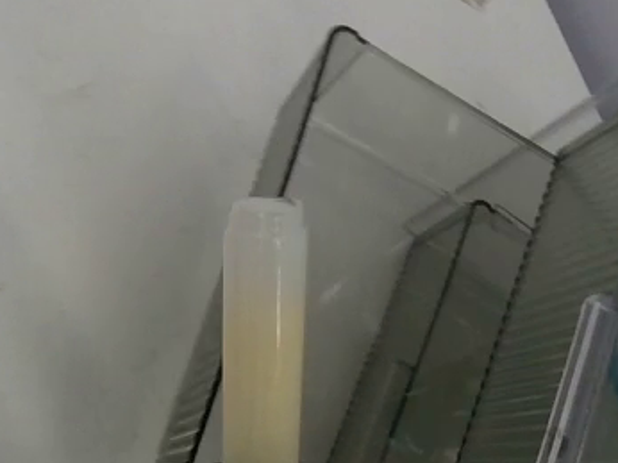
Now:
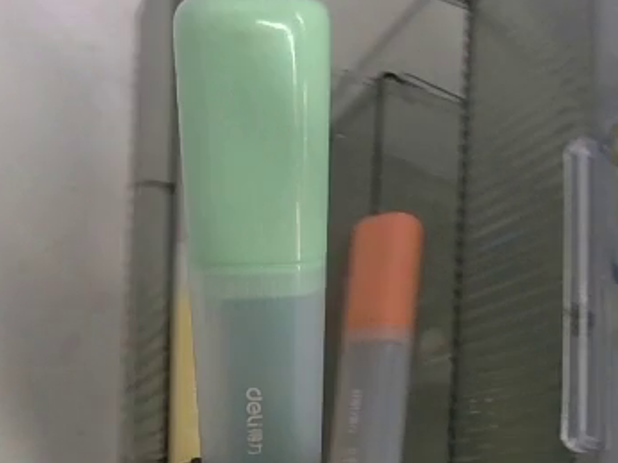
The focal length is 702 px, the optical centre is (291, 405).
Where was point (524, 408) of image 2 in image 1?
out of view
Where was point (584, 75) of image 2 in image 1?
out of view
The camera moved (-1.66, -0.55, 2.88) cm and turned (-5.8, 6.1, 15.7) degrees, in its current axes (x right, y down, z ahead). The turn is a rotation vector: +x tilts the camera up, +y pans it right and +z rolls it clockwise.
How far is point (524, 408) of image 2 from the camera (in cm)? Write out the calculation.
Same point in image 1: out of view, so can't triangulate
Depth by eye ~ 16.7 cm
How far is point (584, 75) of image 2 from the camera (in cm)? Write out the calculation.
Same point in image 1: out of view, so can't triangulate
Depth by eye ~ 17.1 cm
